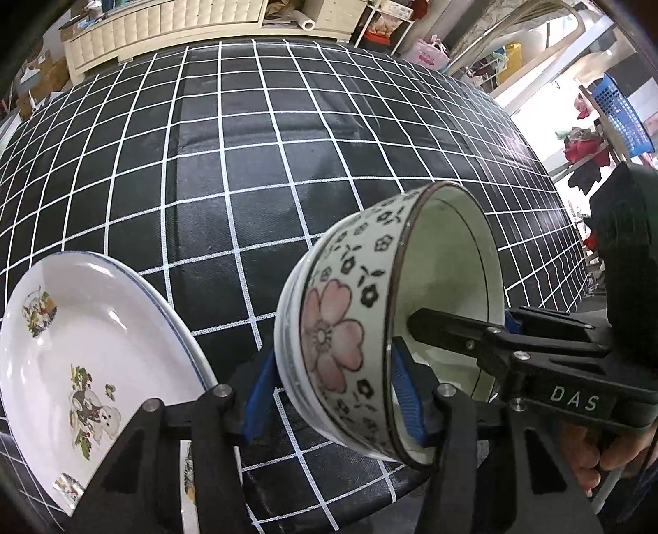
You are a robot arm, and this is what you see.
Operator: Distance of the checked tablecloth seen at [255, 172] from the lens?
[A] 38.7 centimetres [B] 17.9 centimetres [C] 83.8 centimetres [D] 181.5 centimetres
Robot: B
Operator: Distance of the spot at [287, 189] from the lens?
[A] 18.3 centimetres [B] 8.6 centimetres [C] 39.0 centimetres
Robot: A
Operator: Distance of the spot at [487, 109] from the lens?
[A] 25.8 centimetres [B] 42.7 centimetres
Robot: B
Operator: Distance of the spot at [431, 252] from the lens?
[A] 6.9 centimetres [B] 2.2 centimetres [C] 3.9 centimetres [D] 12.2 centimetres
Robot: D
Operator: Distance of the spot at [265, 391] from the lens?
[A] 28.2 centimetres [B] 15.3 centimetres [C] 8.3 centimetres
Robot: C
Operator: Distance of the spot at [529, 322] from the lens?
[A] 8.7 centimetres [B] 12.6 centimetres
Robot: B
